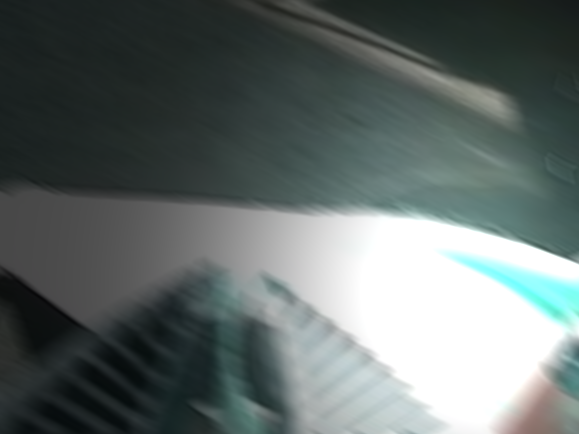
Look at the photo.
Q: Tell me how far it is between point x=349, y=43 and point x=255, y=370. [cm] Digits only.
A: 26.6
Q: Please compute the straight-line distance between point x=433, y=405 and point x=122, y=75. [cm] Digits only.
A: 27.3
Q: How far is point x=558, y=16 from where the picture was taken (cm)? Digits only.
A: 41.6
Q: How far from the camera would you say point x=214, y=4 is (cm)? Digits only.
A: 37.1
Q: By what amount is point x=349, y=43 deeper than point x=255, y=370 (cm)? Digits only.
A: 24.5
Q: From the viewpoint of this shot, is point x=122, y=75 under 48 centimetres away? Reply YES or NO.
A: YES
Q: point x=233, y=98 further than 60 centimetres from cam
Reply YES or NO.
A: NO
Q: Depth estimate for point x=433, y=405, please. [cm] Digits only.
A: 10.7
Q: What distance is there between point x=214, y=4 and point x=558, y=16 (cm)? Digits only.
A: 16.6
